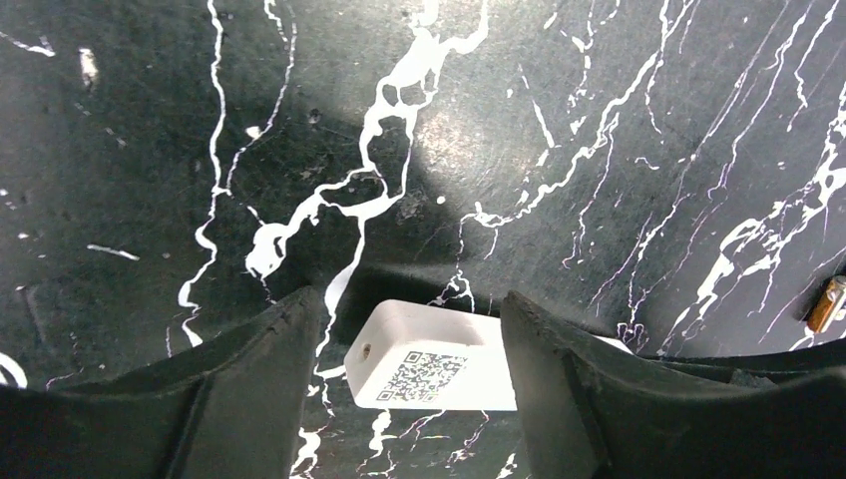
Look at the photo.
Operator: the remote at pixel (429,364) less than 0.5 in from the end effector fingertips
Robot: No.
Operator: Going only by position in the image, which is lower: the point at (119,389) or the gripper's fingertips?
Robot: The point at (119,389).
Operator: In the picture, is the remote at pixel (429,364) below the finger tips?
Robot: Yes.
